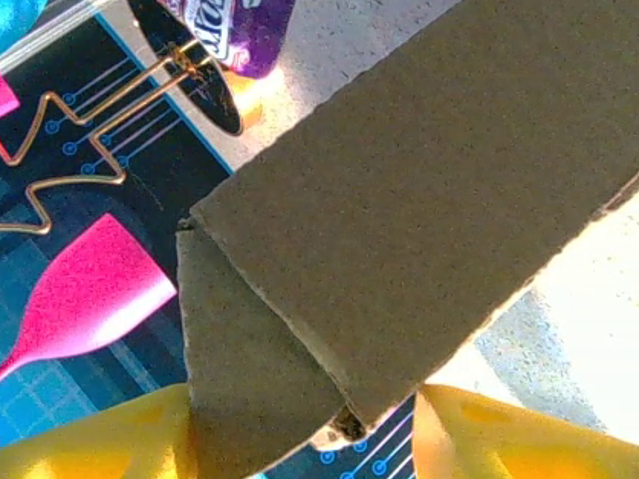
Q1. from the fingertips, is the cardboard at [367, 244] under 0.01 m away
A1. no

